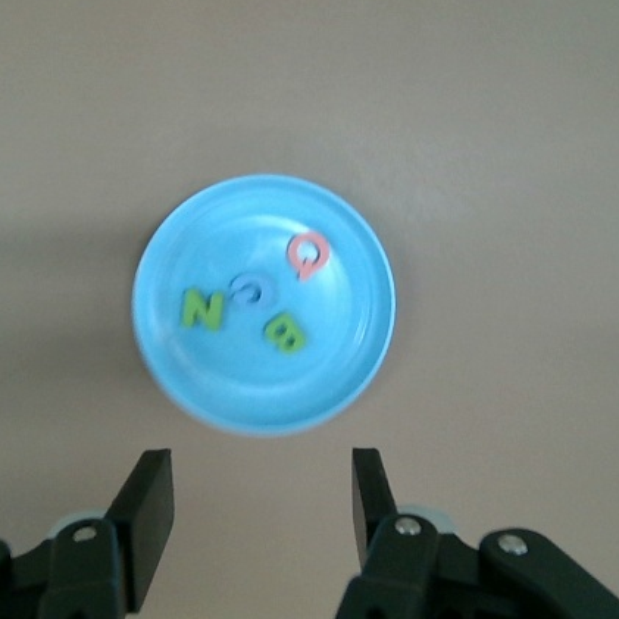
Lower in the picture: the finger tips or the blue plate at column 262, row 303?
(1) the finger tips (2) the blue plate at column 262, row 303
(1)
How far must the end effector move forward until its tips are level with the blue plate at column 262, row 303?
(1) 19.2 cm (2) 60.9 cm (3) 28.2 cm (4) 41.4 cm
(3)
